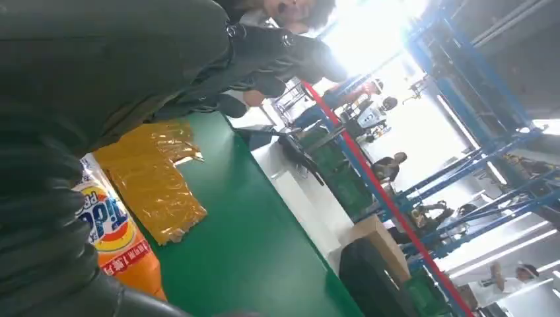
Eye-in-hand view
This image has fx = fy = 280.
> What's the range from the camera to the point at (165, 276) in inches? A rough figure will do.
About 13 in.
